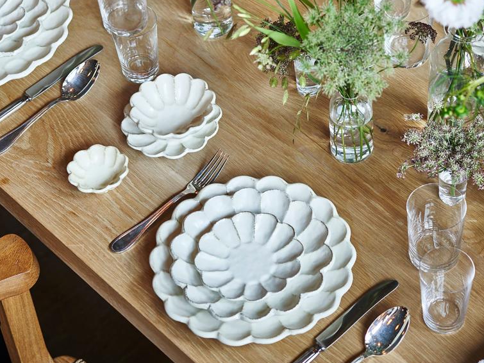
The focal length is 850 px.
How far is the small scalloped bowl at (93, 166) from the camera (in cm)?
126.3
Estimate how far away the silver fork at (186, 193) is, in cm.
122.6
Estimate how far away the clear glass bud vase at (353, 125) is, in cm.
124.4
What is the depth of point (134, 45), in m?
1.361
